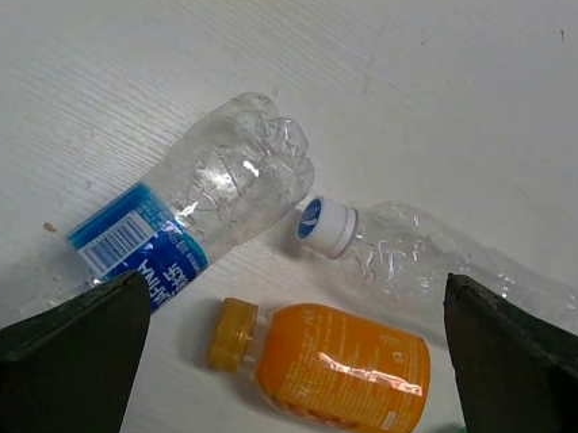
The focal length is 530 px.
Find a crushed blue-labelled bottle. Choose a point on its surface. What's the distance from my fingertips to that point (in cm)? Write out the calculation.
Where the fingertips would meet: at (294, 285), depth ≈ 14.9 cm
Crushed blue-labelled bottle: at (232, 179), depth ≈ 25.1 cm
Ahead = object depth − fingertip depth = 25.1 − 14.9 = 10.2 cm
Right of the fingertips ≈ -3.3 cm
Down from the fingertips ≈ -3.9 cm
Distance = √(ahead² + right² + down²) = √(10.2² + (-3.3)² + (-3.9)²) = 11.4 cm
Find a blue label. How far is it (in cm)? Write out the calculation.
Pixel: (136, 234)
Edges: (105, 207), (174, 293)
Span in the image = √((174 − 105)² + (293 − 207)²) = 110 px
True span ≈ 5.2 cm
Depth = focal length × true span ÷ span in the image = 530 × 5.2 ÷ 110 = 25.1 cm
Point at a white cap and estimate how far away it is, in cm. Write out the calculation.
Pixel: (328, 223)
Edges: (303, 214), (352, 239)
Span in the image = √((352 − 303)² + (239 − 214)²) = 55 px
True span ≈ 3.2 cm
Depth = focal length × true span ÷ span in the image = 530 × 3.2 ÷ 55 = 30.8 cm
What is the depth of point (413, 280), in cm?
35.2
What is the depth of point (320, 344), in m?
0.273
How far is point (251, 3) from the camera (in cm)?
32.7
